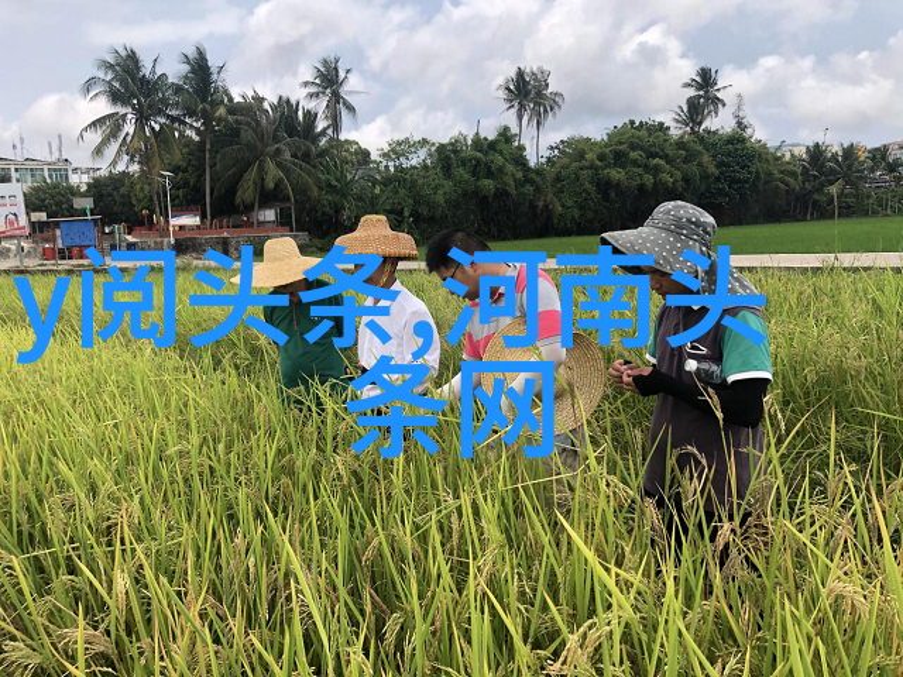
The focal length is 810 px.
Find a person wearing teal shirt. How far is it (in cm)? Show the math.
Pixel: (299, 323)
Opposite edges: (275, 239), (322, 406)
Apparent span = sqrt((322 - 275)**2 + (406 - 239)**2) = 173 px
Physical span ~ 80.5 cm
Distance = focal length * physical span / apparent span = 810 * 80.5 / 173 = 376.9 cm
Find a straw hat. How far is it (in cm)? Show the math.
Pixel: (567, 377)
Opposite edges: (490, 342), (601, 398)
Apparent span = sqrt((601 - 490)**2 + (398 - 342)**2) = 124 px
Physical span ~ 40.5 cm
Distance = focal length * physical span / apparent span = 810 * 40.5 / 124 = 264.6 cm
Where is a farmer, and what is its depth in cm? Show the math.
Pixel: (703, 394)
Opposite edges: (675, 202), (723, 563)
Apparent span = sqrt((723 - 675)**2 + (563 - 202)**2) = 364 px
Physical span ~ 110.5 cm
Distance = focal length * physical span / apparent span = 810 * 110.5 / 364 = 245.9 cm
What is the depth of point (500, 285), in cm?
299.9
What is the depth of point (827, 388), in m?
3.363
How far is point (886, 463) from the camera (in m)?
3.037
